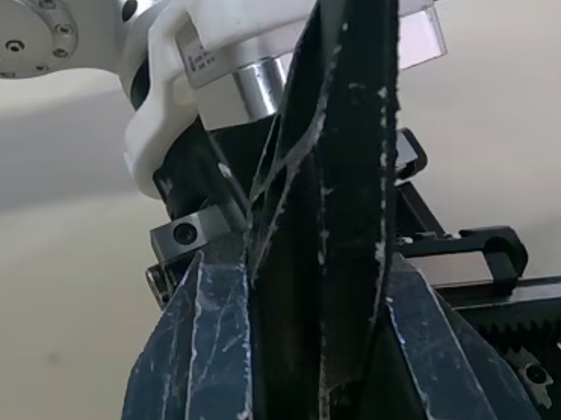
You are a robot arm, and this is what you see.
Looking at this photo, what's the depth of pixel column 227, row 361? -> around 6.2 centimeters
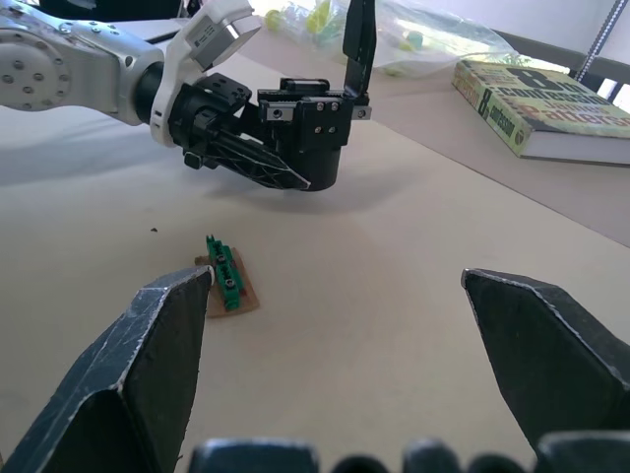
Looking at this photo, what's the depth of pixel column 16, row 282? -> around 21.2 centimeters
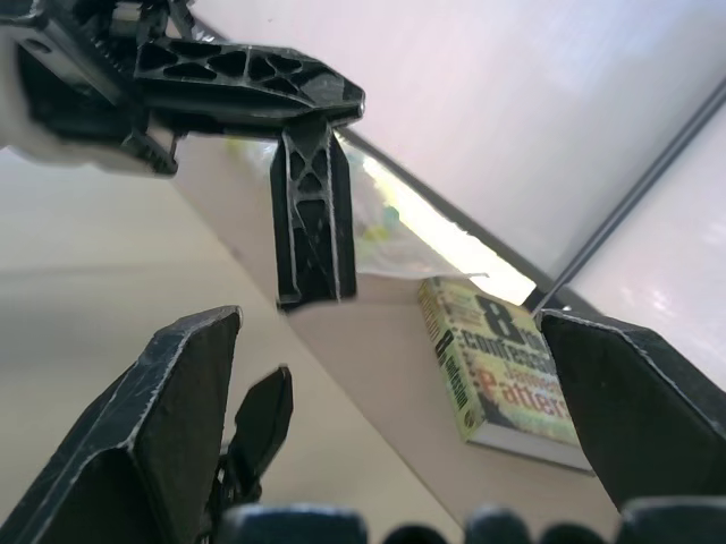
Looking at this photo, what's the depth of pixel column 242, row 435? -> around 18.9 centimeters
